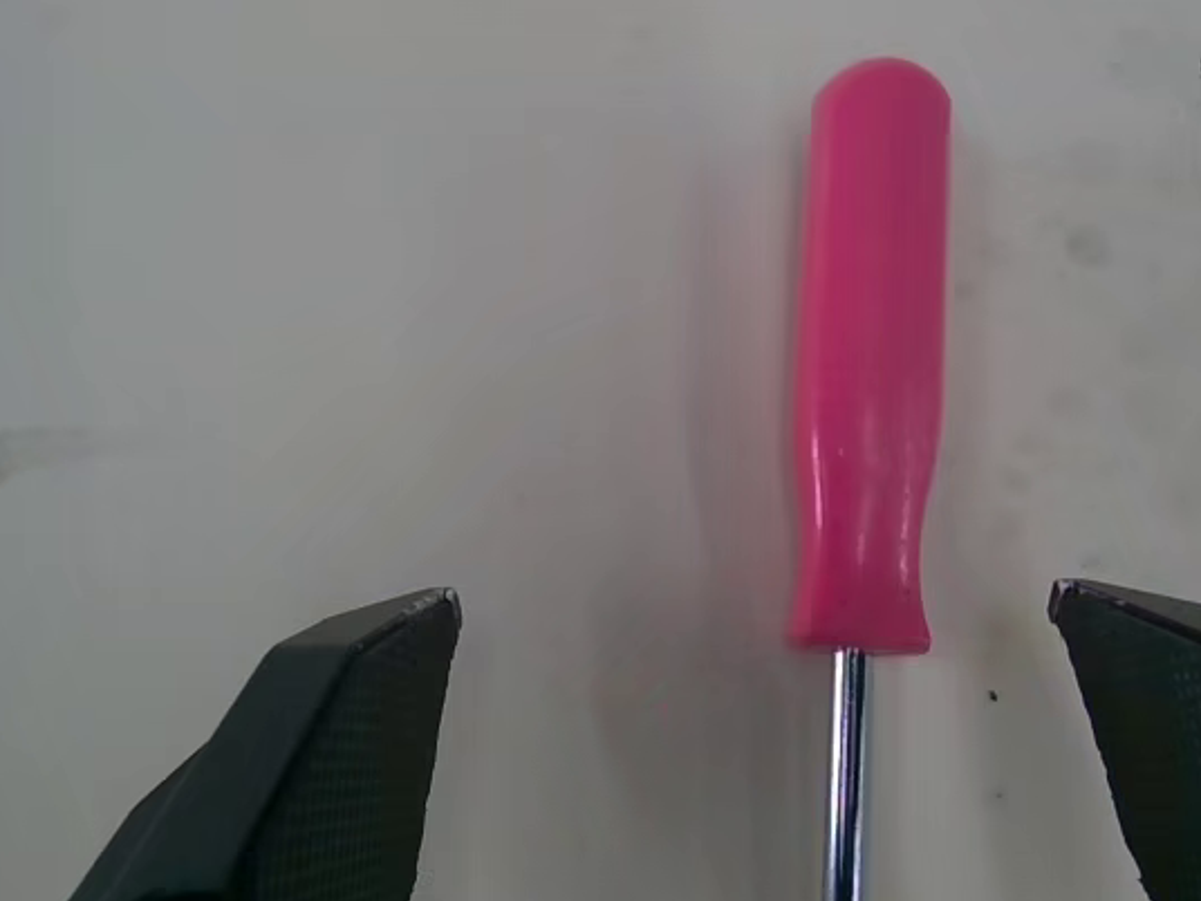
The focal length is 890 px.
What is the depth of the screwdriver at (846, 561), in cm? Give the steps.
Physical size ~ 1.6 cm
Edges: (798, 560), (919, 564)
Apparent size = sqrt((919 - 798)**2 + (564 - 560)**2) = 121 px
Distance = focal length * physical size / apparent size = 890 * 1.6 / 121 = 11.8 cm
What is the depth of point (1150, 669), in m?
0.083
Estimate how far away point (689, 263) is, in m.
0.140
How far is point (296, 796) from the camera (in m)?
0.062
